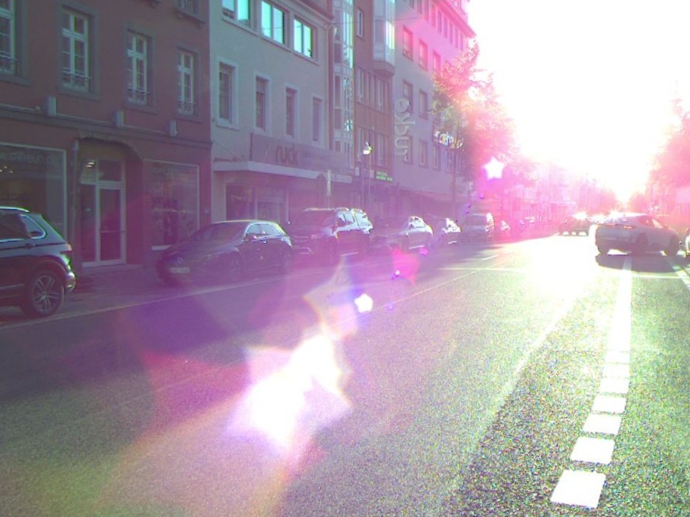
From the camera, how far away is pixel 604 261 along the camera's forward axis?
20796mm

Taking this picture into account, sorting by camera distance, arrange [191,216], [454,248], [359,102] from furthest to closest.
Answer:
[359,102] > [454,248] > [191,216]

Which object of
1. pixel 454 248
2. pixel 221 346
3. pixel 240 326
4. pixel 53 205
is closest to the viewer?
pixel 221 346

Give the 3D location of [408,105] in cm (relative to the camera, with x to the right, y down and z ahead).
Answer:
(399, -911, 4556)

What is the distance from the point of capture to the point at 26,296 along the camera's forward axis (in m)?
12.0

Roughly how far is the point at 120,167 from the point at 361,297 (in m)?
11.9

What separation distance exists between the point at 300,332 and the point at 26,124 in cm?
1174

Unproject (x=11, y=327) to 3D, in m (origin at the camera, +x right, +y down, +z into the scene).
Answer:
(-4.22, 0.84, 10.33)

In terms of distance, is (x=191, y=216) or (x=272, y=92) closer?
(x=191, y=216)

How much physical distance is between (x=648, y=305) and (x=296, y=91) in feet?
71.2

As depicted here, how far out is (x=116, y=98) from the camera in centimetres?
2079

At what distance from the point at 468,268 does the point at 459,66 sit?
986 inches

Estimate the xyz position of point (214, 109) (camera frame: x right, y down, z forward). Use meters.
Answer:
(-4.23, -4.79, 25.30)

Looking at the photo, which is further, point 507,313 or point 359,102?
point 359,102

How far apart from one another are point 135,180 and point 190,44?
16.2ft

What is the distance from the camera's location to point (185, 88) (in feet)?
78.7

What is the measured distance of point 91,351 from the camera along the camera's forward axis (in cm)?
824

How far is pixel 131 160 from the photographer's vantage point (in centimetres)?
2178

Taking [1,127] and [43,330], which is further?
[1,127]

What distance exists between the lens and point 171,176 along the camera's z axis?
24871 millimetres

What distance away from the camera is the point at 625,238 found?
27.2m

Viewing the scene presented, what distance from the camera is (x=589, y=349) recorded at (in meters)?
7.80

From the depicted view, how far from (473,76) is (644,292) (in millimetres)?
28914
